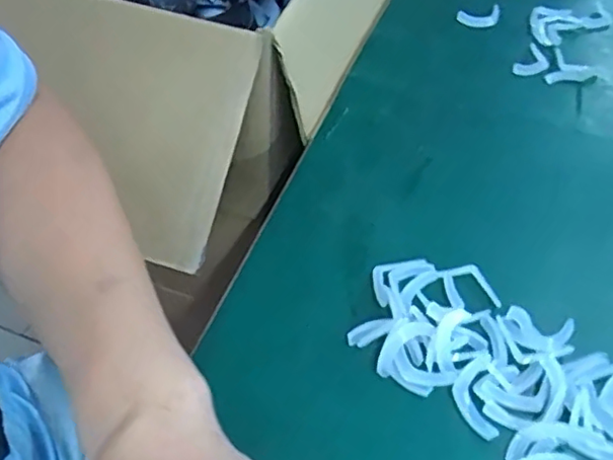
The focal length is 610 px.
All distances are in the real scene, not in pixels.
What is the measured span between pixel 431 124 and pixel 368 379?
0.784 ft

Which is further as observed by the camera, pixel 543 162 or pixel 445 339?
pixel 543 162

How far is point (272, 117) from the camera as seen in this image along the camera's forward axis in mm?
499

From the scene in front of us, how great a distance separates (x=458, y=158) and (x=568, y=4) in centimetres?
24.9

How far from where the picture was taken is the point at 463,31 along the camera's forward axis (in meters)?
0.61

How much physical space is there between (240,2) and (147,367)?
0.47 meters

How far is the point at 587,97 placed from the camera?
539 millimetres

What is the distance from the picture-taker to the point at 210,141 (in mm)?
443

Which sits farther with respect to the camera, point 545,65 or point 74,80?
point 545,65

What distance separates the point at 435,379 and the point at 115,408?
7.37 inches

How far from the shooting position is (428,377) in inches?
14.07

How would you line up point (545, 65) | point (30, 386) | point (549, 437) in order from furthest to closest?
point (545, 65)
point (30, 386)
point (549, 437)

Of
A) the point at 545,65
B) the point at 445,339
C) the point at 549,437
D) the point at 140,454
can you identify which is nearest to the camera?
the point at 140,454

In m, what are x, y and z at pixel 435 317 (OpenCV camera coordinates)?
(0.079, 0.054, 0.374)

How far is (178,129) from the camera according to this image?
1.470 ft

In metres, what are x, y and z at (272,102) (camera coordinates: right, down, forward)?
(-0.028, -0.101, 0.491)

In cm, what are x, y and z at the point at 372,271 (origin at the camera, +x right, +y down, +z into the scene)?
(4.3, 2.7, 40.4)

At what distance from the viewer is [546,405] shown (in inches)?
13.55

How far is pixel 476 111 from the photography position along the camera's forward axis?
0.52 meters

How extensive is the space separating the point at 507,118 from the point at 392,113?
95 millimetres

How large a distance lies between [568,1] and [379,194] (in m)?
0.33

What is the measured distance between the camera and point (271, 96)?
1.602ft

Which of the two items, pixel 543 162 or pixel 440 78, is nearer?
pixel 543 162
